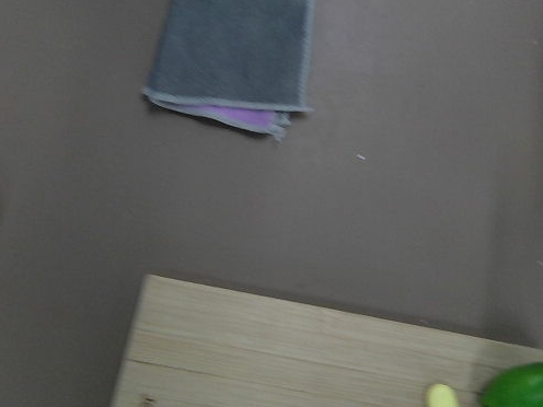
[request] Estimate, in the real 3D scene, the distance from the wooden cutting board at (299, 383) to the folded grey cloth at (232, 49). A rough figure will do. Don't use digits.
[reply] eleven inches
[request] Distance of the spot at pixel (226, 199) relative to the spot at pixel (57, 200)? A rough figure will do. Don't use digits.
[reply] five inches
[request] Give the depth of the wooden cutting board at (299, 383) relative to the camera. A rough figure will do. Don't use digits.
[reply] fifteen inches
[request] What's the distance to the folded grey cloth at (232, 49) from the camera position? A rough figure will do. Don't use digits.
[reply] seventeen inches
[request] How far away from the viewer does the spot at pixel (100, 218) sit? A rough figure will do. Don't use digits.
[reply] sixteen inches
